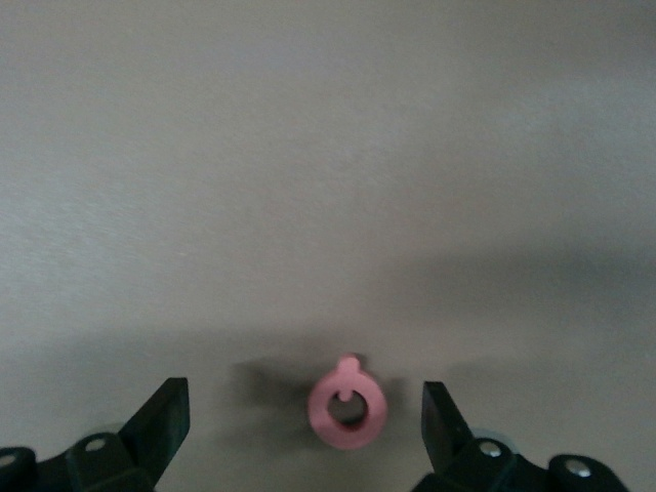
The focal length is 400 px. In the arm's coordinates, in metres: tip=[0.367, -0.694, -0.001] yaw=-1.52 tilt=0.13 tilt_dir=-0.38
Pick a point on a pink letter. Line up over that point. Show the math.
Pink letter: at (349, 409)
Spot straight below the gripper: (306, 399)
Gap right in the picture ≈ 0.018 m
Gap up in the picture ≈ -0.006 m
Picture right, in the arm's axes = (cos(yaw), sin(yaw)) = (cos(-1.52), sin(-1.52)) = (0.051, -0.999)
Picture up, in the arm's axes = (-sin(yaw), cos(yaw)) = (0.999, 0.051)
Move = gap right × picture right + gap up × picture up = 0.018 × (0.051, -0.999) + (-0.006) × (0.999, 0.051) = (-0.005, -0.018) m
Goal = tip + move = (0.367, -0.694) + (-0.005, -0.018) = (0.362, -0.712) m
Length of the move = √((-0.005)² + (-0.018)²) = 0.019 m
Lined up already (within 0.02 m)? 0.019 < 0.02, so yes
